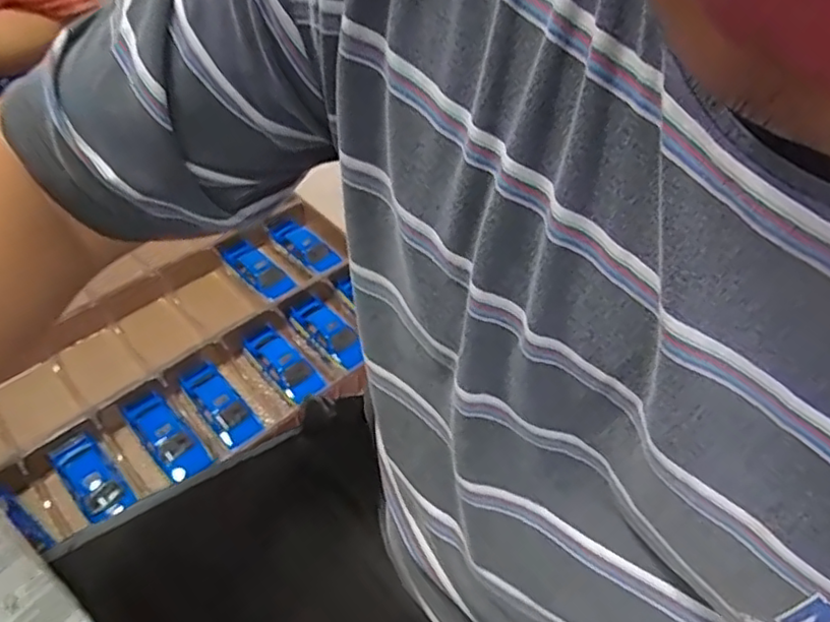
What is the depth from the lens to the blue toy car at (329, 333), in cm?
80.2
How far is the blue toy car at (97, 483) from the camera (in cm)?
66.6
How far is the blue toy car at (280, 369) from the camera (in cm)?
76.6
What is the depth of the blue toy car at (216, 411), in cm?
72.6
